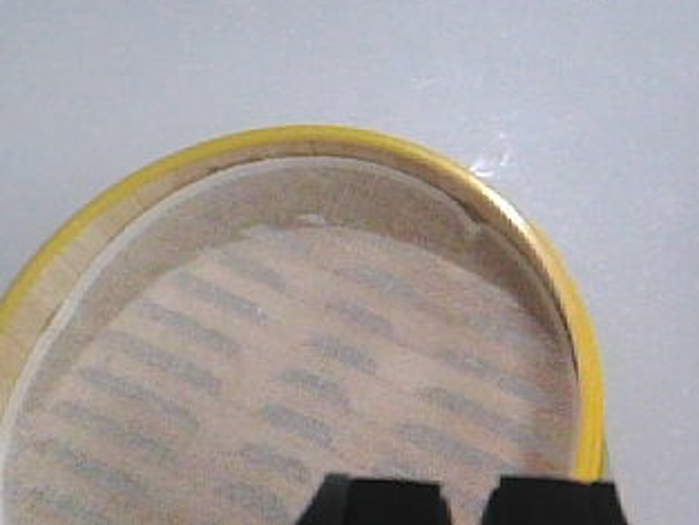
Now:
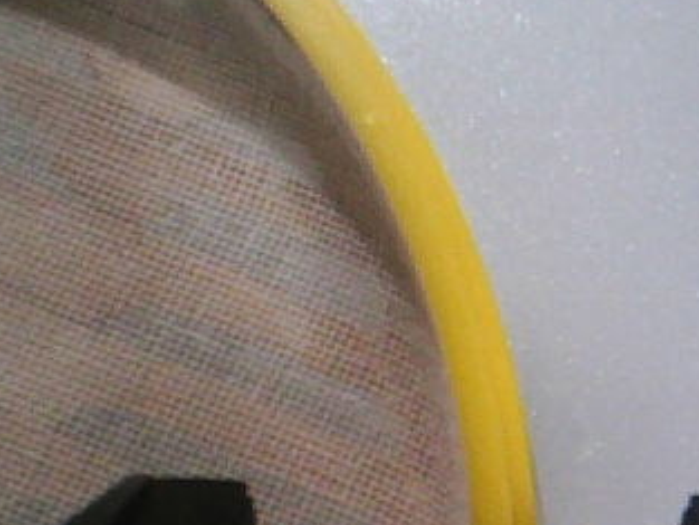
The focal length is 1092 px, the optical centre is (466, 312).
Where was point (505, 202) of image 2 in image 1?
hidden
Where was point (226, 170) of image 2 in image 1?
[485, 296]
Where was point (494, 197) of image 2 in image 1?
hidden
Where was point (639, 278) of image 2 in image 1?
[651, 358]
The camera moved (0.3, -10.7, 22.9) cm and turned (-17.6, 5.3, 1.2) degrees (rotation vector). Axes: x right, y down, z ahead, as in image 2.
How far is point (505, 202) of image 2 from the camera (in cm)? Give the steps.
In image 1: hidden, so can't triangulate
Estimated depth ≈ 18.8 cm
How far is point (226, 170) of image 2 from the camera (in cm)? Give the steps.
In image 1: (485, 296)
Lens distortion: small
Corrected for the turn = (485, 296) rotated by (17.6, -5.3, -1.2) degrees = (377, -52)
Parallax in y = -52 − 170 = -222 px
Pixels from centre = -52 − 312 = -364 px
Depth = (focal length × move down − pixels from centre × move ahead) / parallax = (1092 × (-10.7) − (-364) × 22.9) / (-222) = (-11684.4 − (-8335.6)) / (-222) = -3348.8 / (-222) = 15.1 cm
